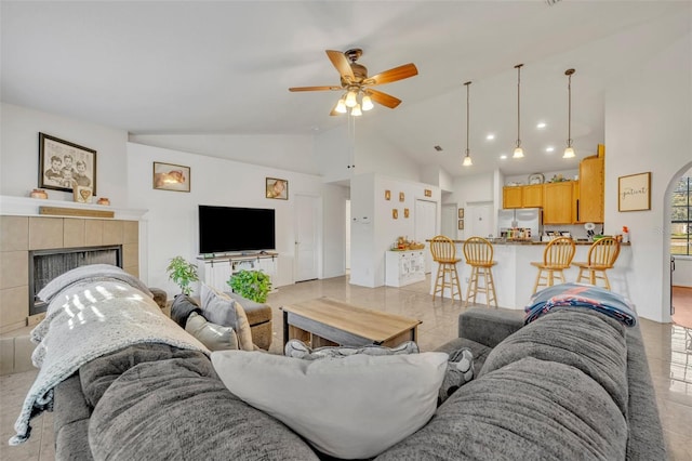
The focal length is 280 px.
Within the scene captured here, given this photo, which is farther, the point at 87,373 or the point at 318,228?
the point at 318,228

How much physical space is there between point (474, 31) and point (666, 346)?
12.2 ft

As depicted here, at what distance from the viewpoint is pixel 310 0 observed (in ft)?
7.01

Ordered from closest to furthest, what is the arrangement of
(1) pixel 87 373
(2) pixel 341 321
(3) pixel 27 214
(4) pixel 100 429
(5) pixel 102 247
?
(4) pixel 100 429 < (1) pixel 87 373 < (2) pixel 341 321 < (3) pixel 27 214 < (5) pixel 102 247

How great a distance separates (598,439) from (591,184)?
647 cm

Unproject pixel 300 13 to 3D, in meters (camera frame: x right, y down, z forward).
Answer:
(-0.36, -1.72, 2.24)

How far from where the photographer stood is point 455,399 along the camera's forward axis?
0.71m

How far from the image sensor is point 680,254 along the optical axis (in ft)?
18.3

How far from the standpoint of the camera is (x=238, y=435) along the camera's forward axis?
0.53 metres

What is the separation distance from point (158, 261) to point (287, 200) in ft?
8.64

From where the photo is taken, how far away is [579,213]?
614 centimetres

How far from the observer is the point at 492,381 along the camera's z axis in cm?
71

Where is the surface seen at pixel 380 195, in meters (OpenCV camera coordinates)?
(0.71, -0.73, 5.88)

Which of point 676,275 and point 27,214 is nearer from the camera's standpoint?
point 27,214

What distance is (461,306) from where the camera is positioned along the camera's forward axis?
4246mm

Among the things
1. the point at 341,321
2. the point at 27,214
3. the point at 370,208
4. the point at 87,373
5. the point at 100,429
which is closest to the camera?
the point at 100,429

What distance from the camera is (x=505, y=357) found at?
36.9 inches

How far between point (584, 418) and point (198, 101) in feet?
13.8

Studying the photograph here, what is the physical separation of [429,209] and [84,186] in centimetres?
667

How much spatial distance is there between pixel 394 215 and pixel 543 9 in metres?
4.04

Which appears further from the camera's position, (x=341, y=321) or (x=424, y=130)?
(x=424, y=130)

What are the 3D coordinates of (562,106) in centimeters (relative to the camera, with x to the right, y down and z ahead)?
(376, -215, 491)

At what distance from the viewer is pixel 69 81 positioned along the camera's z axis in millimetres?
2592
